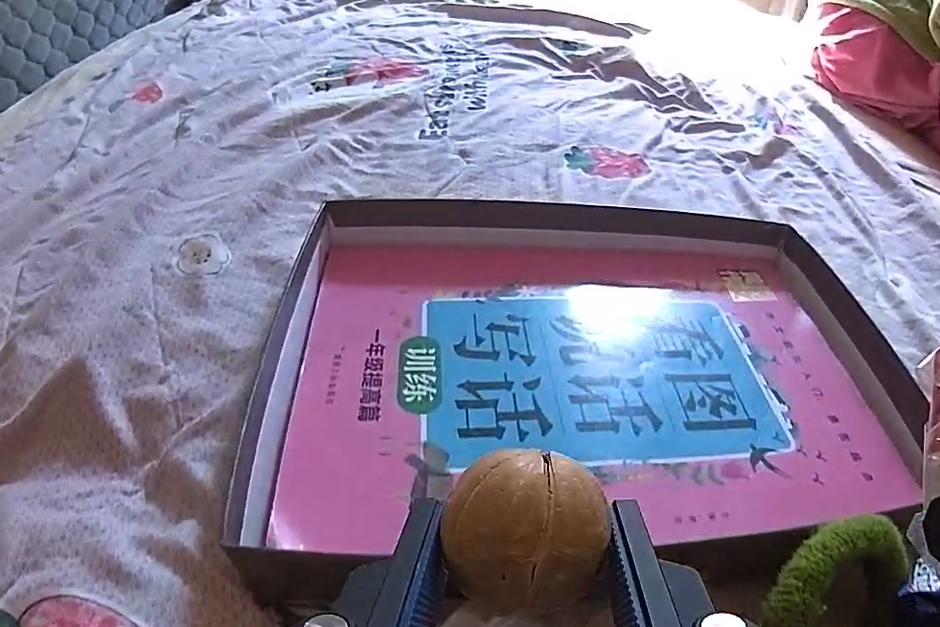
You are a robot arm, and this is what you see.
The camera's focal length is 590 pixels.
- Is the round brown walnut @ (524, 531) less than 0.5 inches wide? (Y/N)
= N
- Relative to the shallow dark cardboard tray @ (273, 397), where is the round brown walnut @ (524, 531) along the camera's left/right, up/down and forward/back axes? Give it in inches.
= right by 4.1; down by 0.5; back by 5.2
